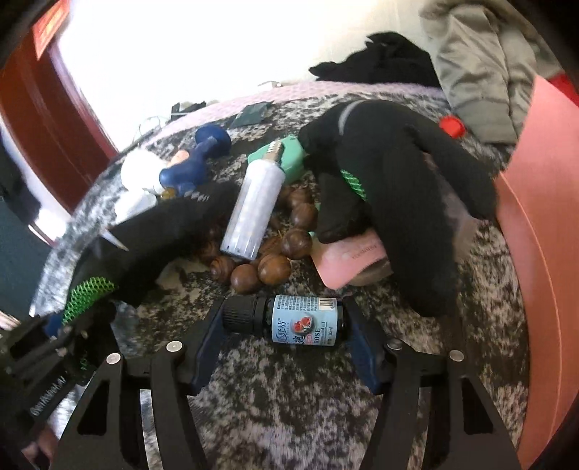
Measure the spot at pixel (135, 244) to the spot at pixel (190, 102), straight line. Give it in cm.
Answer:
It comes to 63.8 cm.
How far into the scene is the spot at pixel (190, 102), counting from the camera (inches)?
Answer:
About 21.3 in from the camera.
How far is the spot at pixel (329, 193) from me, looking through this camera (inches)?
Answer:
It's about 5.8 in away.
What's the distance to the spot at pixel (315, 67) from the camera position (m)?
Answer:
I'd say 0.411 m.
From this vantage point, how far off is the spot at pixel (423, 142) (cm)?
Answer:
8.1 cm, roughly.
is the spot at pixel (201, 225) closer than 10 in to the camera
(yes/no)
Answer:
yes
